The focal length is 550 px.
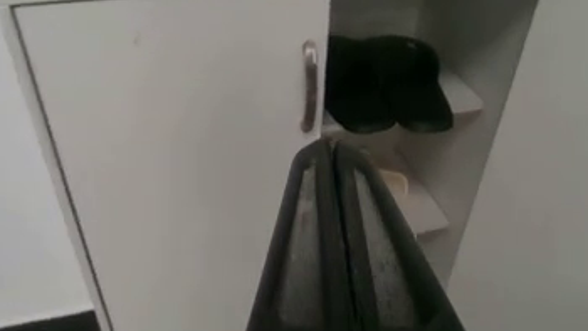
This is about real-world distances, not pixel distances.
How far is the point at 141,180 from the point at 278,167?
129 millimetres

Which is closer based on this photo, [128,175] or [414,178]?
[128,175]

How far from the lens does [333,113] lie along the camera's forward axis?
62.9 cm

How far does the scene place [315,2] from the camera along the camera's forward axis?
0.45 m

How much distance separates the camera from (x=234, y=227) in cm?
57.4

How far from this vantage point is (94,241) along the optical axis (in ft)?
1.74

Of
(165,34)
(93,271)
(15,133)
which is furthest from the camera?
(15,133)

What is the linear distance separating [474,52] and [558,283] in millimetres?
302

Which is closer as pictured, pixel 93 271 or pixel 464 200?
pixel 93 271

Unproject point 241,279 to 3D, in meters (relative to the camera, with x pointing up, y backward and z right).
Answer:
(-0.132, -0.629, -0.061)

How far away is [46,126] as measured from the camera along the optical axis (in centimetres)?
43.9

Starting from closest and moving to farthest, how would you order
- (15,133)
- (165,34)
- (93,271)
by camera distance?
(165,34), (93,271), (15,133)

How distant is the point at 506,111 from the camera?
24.02 inches

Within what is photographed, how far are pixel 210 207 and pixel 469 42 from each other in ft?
1.26

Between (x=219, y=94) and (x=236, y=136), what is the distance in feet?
0.15

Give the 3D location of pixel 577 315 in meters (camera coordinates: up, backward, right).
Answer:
(-0.187, -0.684, 0.353)

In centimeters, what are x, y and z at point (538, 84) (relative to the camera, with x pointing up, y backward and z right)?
(8.3, -57.5, 25.3)

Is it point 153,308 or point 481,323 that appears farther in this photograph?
point 481,323

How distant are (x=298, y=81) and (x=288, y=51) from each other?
3.2cm

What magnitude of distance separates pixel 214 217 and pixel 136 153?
11.3 cm

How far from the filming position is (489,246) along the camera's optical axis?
0.72m

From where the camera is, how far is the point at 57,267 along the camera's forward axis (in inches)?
35.70

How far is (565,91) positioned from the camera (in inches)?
22.15
